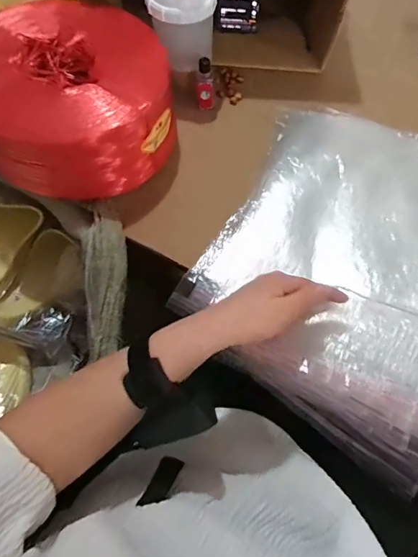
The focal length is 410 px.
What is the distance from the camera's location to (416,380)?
0.454 m

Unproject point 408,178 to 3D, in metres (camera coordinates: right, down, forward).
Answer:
(0.292, -0.146, 0.559)

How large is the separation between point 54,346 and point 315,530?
0.402 m

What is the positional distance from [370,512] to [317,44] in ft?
2.228

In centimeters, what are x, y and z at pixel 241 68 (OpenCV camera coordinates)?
(6.0, -39.4, 70.8)

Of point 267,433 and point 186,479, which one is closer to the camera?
point 186,479

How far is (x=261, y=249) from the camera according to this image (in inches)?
20.76

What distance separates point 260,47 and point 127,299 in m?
0.517

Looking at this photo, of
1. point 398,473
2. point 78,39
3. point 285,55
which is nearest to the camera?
point 398,473

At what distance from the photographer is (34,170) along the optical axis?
0.555 m

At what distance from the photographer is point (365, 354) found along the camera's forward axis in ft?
1.539

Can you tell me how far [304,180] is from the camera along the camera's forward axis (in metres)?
0.553

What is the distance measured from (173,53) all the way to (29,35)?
196mm

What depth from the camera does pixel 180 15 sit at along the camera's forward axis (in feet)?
1.709

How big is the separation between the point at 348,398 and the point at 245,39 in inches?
24.04

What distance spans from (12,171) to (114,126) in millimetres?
178

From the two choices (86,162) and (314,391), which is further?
(86,162)

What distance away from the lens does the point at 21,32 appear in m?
0.540

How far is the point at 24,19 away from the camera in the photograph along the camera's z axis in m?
0.548

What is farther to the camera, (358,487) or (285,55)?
(285,55)

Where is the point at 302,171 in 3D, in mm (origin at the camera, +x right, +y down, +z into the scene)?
(133, -154, 557)

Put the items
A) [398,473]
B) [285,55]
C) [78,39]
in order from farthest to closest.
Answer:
[285,55]
[78,39]
[398,473]

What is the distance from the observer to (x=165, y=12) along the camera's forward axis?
0.520 meters
